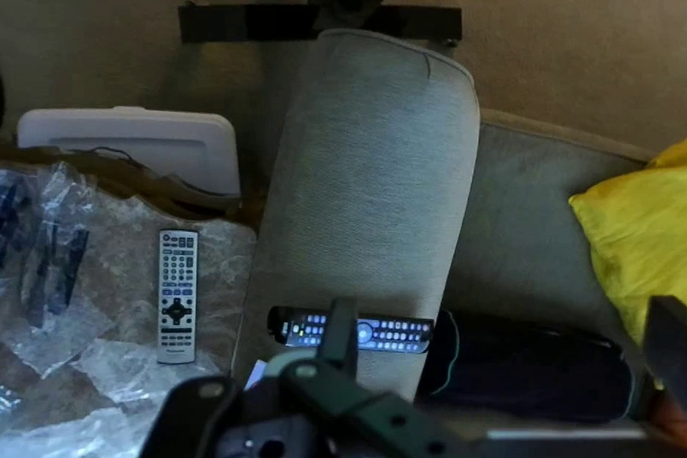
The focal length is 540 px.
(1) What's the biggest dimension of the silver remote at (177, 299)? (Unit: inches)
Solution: 7.6 inches
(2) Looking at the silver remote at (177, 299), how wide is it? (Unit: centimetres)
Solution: 5.2 centimetres
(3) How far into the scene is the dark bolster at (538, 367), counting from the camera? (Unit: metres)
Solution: 0.925 metres
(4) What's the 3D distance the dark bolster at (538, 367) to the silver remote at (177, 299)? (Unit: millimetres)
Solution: 593 millimetres
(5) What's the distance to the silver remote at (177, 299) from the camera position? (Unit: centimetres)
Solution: 76.1 centimetres
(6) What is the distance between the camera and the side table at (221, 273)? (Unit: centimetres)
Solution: 79.0 centimetres
